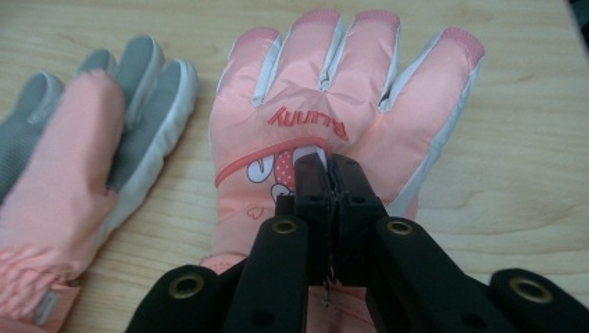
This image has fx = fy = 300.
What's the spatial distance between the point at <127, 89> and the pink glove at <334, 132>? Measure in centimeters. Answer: 13.6 centimeters
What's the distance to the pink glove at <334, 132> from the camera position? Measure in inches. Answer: 4.5 inches
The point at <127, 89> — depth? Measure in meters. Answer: 0.180 meters
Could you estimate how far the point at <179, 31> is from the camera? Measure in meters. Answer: 0.249 meters
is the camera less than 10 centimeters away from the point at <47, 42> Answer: no
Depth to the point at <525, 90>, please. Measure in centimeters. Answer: 20.9 centimeters
